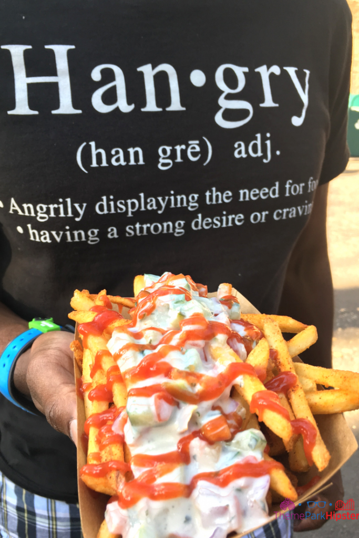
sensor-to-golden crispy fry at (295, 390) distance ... 0.245 m.
